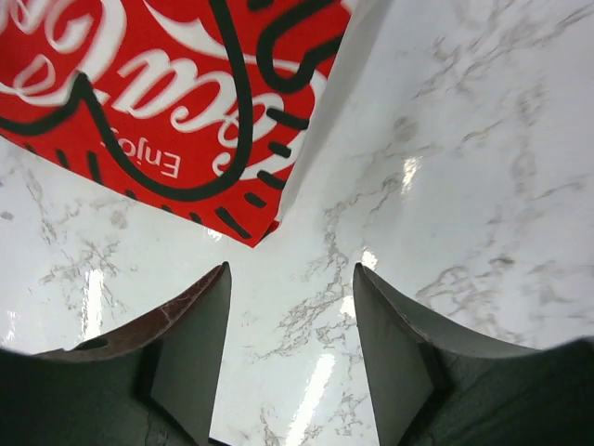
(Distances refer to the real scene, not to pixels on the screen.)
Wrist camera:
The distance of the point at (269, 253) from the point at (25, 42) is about 16.8 cm.
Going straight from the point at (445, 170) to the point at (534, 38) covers 7.2 cm.
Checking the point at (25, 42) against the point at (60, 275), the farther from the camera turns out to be the point at (60, 275).
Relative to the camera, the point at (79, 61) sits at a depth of 17.1 cm.
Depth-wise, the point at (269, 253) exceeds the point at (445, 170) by 3.6 cm.
